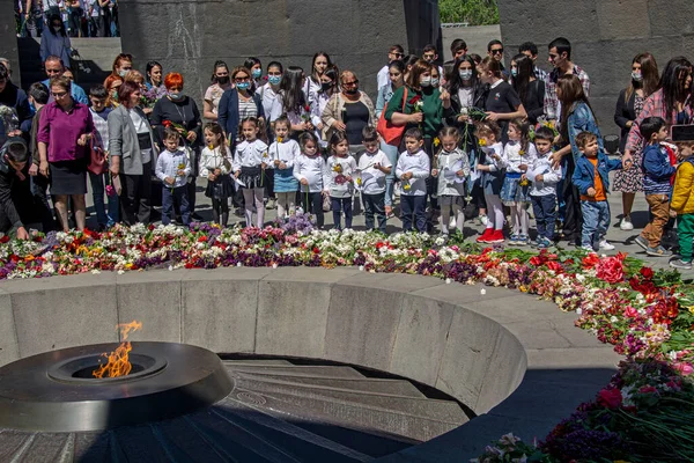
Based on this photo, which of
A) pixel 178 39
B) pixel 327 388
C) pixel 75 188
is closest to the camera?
pixel 327 388

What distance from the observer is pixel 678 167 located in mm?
8516

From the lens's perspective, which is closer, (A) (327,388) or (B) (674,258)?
(A) (327,388)

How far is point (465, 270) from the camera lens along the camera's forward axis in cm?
799

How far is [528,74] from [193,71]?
20.3 ft

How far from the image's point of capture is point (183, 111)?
1202cm

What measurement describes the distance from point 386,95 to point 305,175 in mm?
2271

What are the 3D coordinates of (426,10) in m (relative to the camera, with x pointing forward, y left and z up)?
(17.81, -1.38, 3.84)

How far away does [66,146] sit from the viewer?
10.4 m

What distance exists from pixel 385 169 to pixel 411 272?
217 centimetres

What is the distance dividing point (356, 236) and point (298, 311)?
1.17m

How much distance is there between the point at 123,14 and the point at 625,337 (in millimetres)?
11396

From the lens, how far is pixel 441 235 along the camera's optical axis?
31.6 ft

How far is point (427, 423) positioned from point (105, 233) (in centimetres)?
423

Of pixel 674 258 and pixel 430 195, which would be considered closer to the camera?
pixel 674 258

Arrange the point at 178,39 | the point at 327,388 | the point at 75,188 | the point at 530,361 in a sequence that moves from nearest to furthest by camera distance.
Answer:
the point at 530,361 → the point at 327,388 → the point at 75,188 → the point at 178,39

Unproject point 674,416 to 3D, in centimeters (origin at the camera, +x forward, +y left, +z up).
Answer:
(458, -147, -83)

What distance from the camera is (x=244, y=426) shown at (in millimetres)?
6160

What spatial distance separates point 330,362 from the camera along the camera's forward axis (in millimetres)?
8109

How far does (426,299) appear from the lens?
24.6 ft

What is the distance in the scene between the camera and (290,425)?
6277 mm

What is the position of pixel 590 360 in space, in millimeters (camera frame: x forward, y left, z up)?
(5766, -1372, -727)

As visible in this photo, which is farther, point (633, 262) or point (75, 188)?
point (75, 188)
